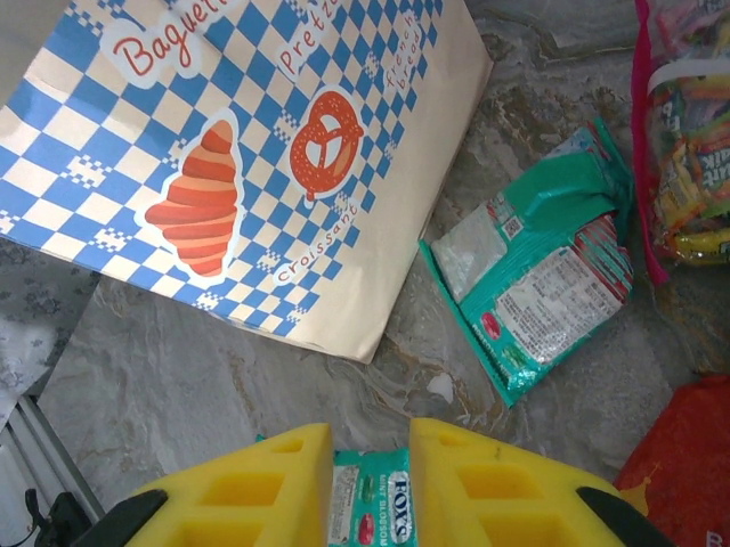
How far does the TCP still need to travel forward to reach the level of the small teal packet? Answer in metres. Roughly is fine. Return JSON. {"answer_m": 0.12}
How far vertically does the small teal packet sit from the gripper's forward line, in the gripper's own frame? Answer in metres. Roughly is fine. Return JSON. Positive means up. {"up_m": -0.19}
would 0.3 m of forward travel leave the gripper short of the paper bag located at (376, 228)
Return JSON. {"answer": false}
